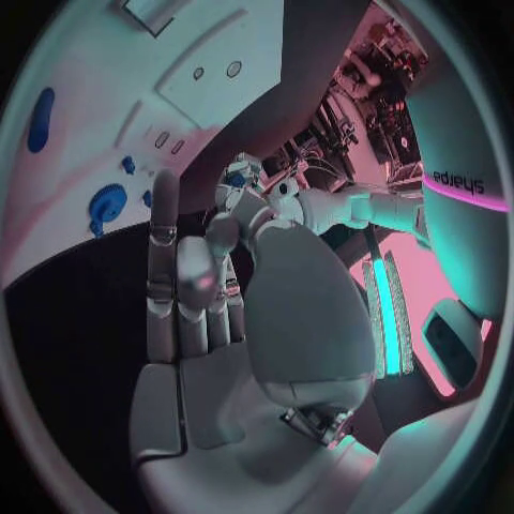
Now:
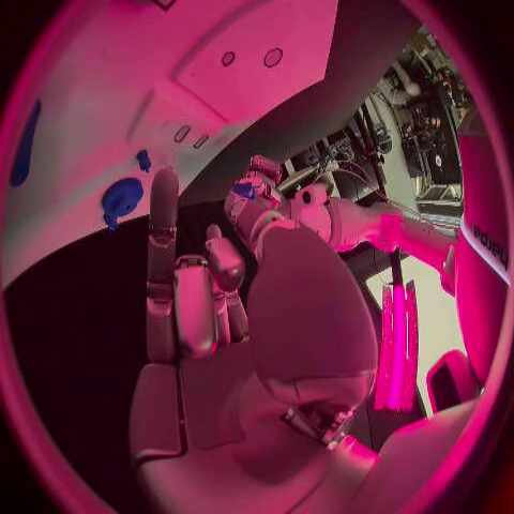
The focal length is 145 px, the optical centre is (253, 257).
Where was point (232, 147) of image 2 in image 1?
[205, 153]
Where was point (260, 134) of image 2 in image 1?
[230, 139]
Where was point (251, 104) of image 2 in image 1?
[219, 111]
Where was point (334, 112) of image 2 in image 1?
[296, 112]
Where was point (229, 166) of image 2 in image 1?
[204, 173]
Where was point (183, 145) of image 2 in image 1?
[163, 150]
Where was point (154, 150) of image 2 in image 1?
[138, 156]
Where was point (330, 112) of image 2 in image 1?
[292, 113]
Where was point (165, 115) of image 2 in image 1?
[149, 122]
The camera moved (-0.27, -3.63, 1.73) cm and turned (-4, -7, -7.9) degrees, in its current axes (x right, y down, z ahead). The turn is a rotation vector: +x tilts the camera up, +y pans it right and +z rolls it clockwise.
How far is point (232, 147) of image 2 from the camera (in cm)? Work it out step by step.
Match in image 1: (205, 153)
Lens distortion: too large to triangulate
Depth by eye ~ 25.2 cm
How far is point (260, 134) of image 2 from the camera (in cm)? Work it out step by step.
Match in image 1: (230, 139)
Lens distortion: too large to triangulate
Depth by eye ~ 25.8 cm
